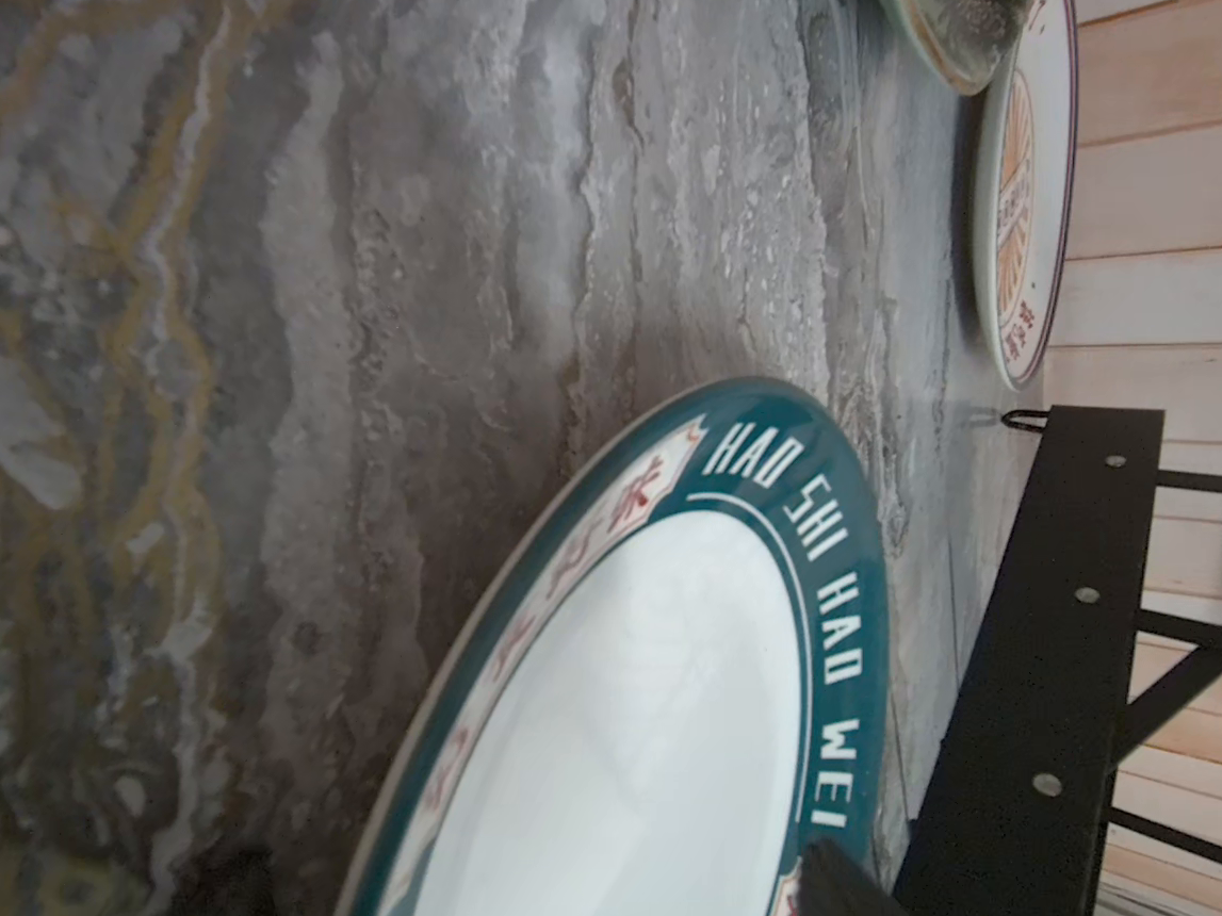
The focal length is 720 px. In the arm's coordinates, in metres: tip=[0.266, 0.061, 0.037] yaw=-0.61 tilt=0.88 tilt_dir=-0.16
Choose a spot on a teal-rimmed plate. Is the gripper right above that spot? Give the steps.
Teal-rimmed plate: at (650, 723)
Going straight down, the gripper lands at: (396, 807)
Offset right in the image ≈ 0.062 m
Offset up in the image ≈ -0.007 m, after correcting for the viewing angle (in raw pixels, the point is above the landing spot)
Image right, in the arm's axes = (cos(yaw), sin(yaw)) = (cos(-0.61), sin(-0.61)) = (0.820, -0.573)
Image up, in the arm's axes = (-sin(yaw), cos(yaw)) = (0.573, 0.820)
Move = offset right × image right + offset up × image up = 0.062 × (0.820, -0.573) + (-0.007) × (0.573, 0.820) = (0.047, -0.041) m
Target = tip + move = (0.266, 0.061) + (0.047, -0.041) = (0.313, 0.020) m
Length of the move = √(0.047² + (-0.041)²) = 0.062 m
Lined up (within 0.02 m)? 0.062 ≥ 0.02, so no
